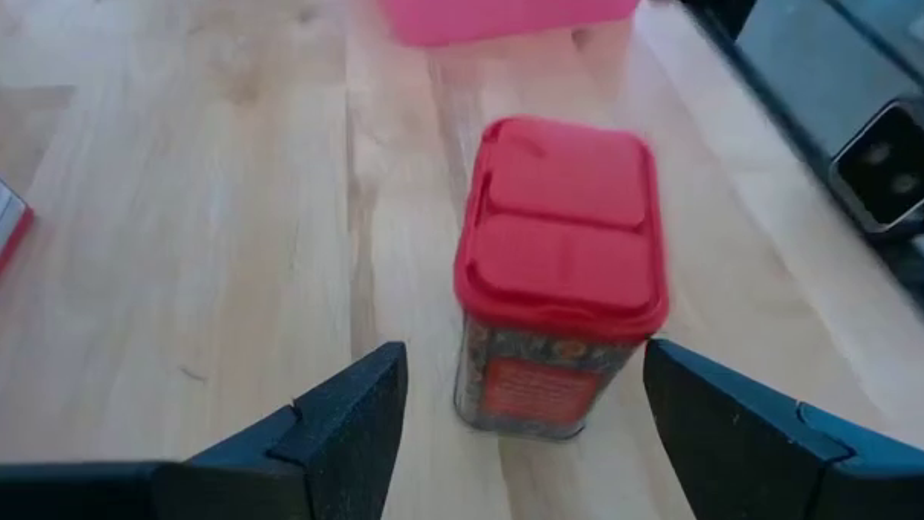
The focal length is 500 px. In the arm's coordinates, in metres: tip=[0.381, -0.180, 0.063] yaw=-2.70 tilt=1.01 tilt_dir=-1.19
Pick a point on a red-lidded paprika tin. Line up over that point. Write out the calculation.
Red-lidded paprika tin: at (558, 282)
Where the gripper would land: (523, 357)
Gap right in the picture ≈ 0.005 m
Gap up in the picture ≈ 0.008 m
Picture right, in the arm's axes = (cos(yaw), sin(yaw)) = (cos(-2.70), sin(-2.70)) = (-0.904, -0.427)
Picture up, in the arm's axes = (-sin(yaw), cos(yaw)) = (0.427, -0.904)
Move = gap right × picture right + gap up × picture up = 0.005 × (-0.904, -0.427) + 0.008 × (0.427, -0.904) = (-0.001, -0.009) m
Target = tip + move = (0.381, -0.180) + (-0.001, -0.009) = (0.380, -0.189) m
Distance to move = √((-0.001)² + (-0.009)²) = 0.009 m
Lined up to begin with (within 0.02 m)? 0.009 < 0.02, so yes
